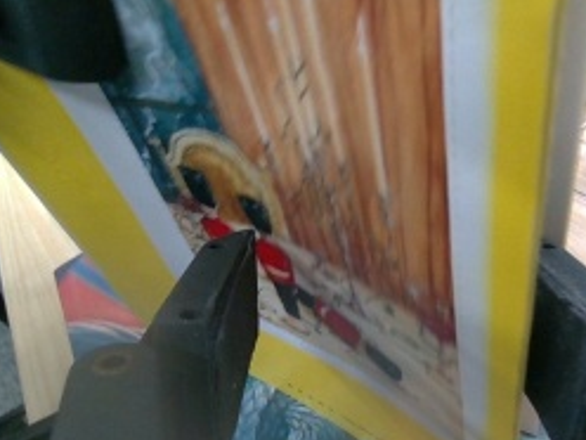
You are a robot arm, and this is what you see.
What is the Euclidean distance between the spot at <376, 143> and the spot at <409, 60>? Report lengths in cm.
1.6 centimeters
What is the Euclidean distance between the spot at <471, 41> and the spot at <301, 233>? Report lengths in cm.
5.9 centimeters
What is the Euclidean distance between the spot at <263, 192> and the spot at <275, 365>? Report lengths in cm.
8.3 centimeters
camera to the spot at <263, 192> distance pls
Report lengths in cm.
11.0 centimeters
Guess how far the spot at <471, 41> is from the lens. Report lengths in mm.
62 millimeters
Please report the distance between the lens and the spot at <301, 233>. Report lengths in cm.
11.2 centimeters
